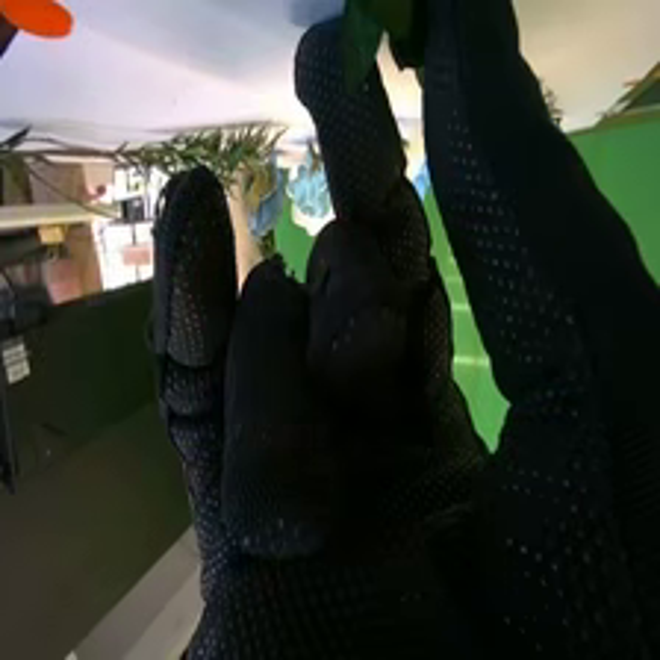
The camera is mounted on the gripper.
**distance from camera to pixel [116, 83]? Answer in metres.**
0.118 metres.

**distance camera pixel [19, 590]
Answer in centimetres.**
54.8 centimetres.

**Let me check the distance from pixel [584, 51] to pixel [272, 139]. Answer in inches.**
6.5 inches.

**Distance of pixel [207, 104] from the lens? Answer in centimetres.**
14.8 centimetres.

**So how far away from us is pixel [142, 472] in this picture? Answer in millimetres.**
729 millimetres.

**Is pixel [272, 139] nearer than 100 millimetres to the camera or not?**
No.

